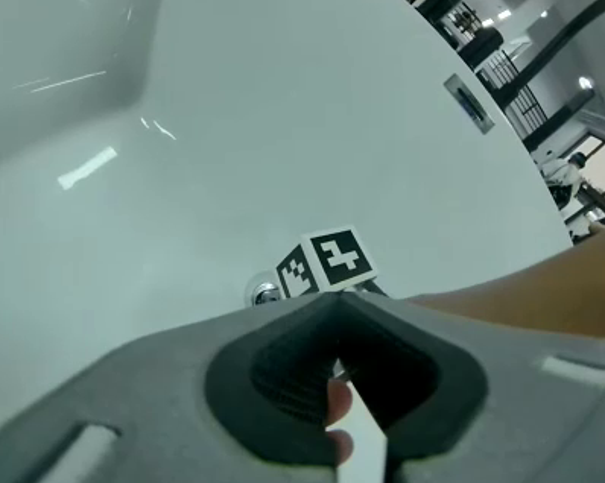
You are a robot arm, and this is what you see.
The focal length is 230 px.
sensor-to-point at [251, 44] distance	0.289 m
sensor-to-point at [392, 34] distance	0.226 m
sensor-to-point at [430, 15] distance	0.203 m
sensor-to-point at [485, 53] distance	0.210 m
sensor-to-point at [455, 242] distance	0.399 m
